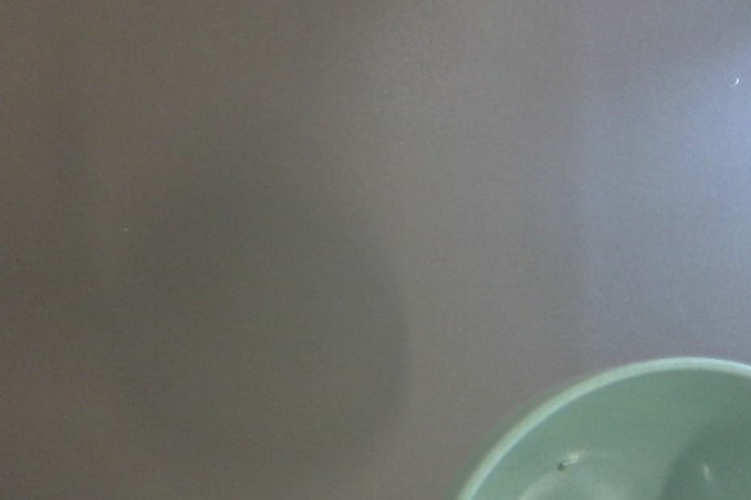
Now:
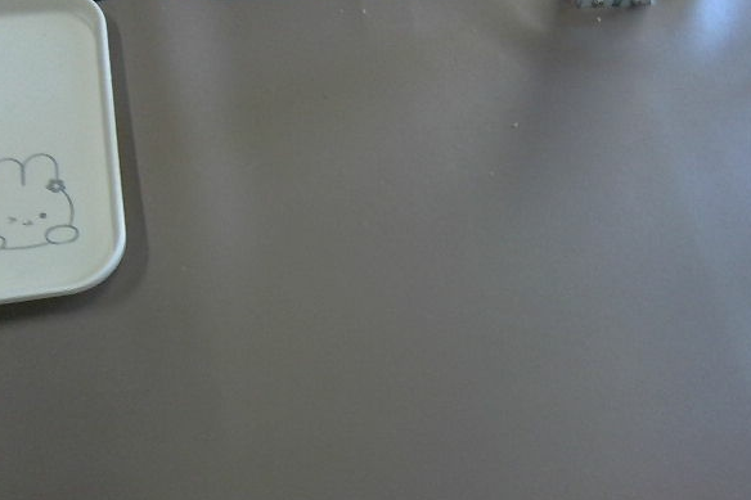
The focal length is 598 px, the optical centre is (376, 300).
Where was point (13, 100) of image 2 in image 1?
out of view
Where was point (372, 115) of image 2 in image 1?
out of view
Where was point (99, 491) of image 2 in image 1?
out of view
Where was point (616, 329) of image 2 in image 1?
[455, 72]
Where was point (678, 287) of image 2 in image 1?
[535, 46]
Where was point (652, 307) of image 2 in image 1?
[501, 60]
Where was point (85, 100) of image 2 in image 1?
out of view
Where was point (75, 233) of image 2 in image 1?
out of view
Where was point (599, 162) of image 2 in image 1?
out of view
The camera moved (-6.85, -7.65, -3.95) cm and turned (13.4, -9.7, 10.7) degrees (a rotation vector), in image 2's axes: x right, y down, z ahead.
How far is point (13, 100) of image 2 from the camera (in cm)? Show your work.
Match in image 1: out of view, so can't triangulate
Estimated depth ≈ 38.3 cm
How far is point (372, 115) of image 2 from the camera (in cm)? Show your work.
Match in image 1: out of view, so can't triangulate
Estimated depth ≈ 41.1 cm
